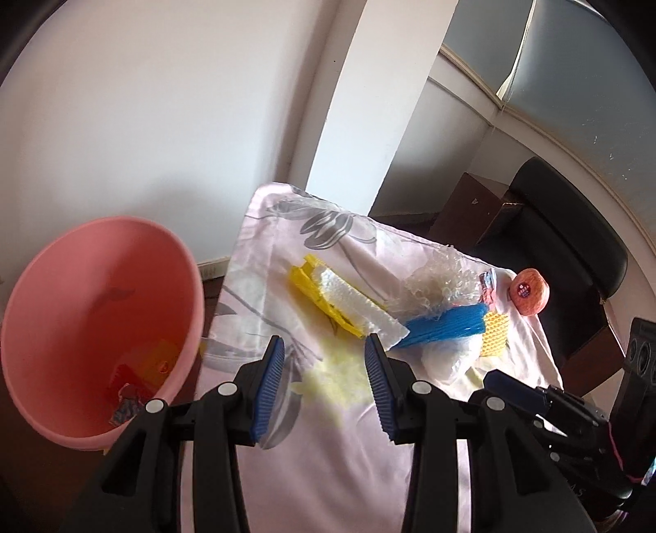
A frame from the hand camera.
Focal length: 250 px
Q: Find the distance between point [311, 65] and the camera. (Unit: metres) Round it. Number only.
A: 0.45
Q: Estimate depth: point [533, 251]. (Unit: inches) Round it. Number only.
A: 34
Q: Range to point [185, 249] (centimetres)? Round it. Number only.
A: 19
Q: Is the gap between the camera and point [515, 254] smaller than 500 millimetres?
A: No.
